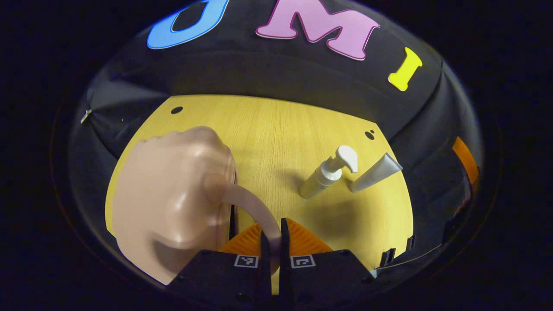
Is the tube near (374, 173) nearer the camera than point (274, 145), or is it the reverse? The tube near (374, 173), by the look of it.
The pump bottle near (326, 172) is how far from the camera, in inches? About 8.9 in from the camera.
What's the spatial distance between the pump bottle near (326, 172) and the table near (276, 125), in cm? Straight line: 28.2 cm.
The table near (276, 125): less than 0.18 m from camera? no
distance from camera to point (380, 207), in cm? The camera is 34.2 cm from point (380, 207).
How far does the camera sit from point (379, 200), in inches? It's 14.0 in away.
